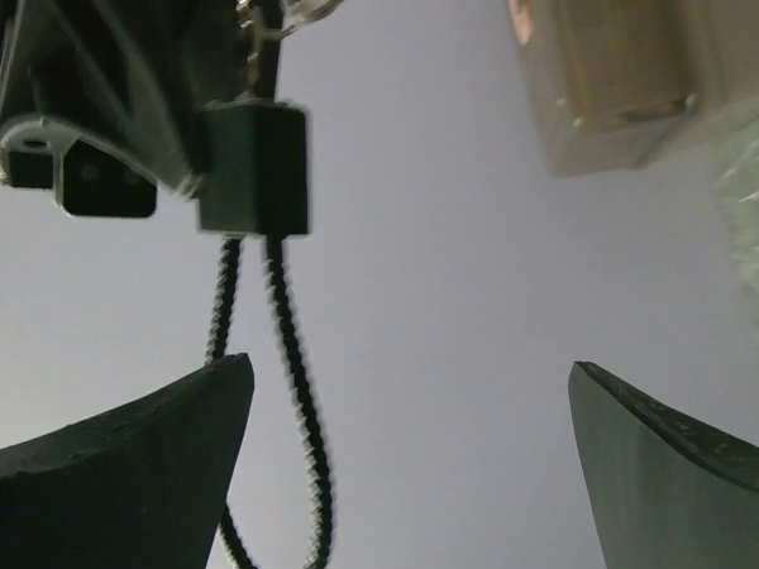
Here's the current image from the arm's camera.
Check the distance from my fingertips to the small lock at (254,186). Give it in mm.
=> around 62 millimeters
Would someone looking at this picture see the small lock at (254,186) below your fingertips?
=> no
